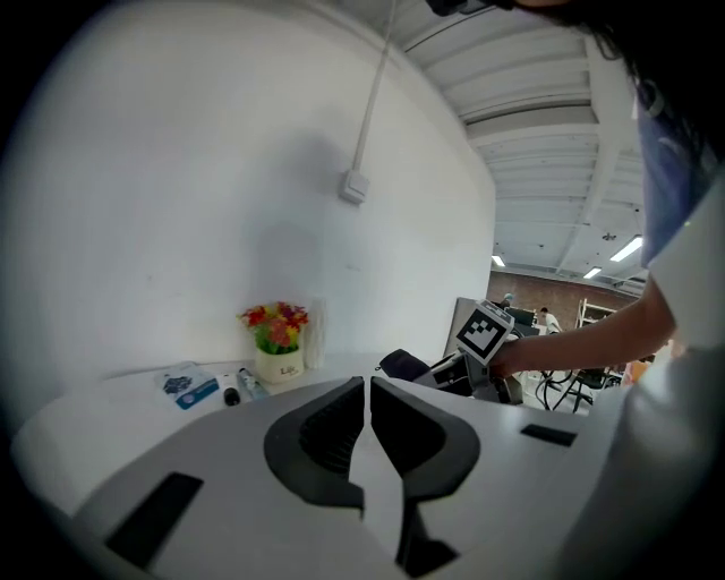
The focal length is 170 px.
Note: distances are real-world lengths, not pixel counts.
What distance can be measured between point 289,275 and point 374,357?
1.388ft

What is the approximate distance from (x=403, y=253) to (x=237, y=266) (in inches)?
24.34

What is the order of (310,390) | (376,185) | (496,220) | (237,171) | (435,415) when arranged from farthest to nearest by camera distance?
(496,220) → (376,185) → (237,171) → (310,390) → (435,415)

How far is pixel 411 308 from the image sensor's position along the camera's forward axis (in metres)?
0.834

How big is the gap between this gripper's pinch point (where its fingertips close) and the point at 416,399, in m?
0.038

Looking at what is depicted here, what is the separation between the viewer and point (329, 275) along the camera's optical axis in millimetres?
533

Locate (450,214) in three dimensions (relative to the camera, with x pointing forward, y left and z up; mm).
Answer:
(945, -530, 486)

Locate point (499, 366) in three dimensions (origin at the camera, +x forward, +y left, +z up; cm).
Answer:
(19.5, -19.0, -10.5)

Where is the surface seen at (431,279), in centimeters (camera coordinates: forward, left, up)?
(90.4, -36.3, 7.5)

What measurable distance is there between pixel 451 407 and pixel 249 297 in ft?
1.572

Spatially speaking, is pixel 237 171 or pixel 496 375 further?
pixel 237 171

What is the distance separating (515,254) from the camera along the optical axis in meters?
3.465

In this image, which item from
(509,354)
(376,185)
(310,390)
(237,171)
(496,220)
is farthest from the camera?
(496,220)

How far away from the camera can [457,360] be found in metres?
0.236

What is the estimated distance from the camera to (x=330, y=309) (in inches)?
21.92

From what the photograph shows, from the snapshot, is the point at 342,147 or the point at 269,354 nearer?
the point at 269,354

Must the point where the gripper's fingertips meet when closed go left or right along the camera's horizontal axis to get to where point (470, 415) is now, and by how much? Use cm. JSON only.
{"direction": "right", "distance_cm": 3.8}

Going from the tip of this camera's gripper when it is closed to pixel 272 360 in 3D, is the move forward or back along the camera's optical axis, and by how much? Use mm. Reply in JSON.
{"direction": "forward", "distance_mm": 249}

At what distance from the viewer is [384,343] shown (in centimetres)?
75.3

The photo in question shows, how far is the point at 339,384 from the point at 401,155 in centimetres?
86.7

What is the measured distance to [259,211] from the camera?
1.232ft

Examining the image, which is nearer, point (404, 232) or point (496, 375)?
point (496, 375)

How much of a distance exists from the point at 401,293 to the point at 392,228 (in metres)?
0.292

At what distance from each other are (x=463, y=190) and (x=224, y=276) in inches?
57.26

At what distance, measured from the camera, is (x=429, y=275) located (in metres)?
0.890

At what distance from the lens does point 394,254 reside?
69.6 centimetres

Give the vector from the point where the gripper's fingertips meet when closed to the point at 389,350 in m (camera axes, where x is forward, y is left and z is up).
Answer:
(0.673, -0.107, -0.221)
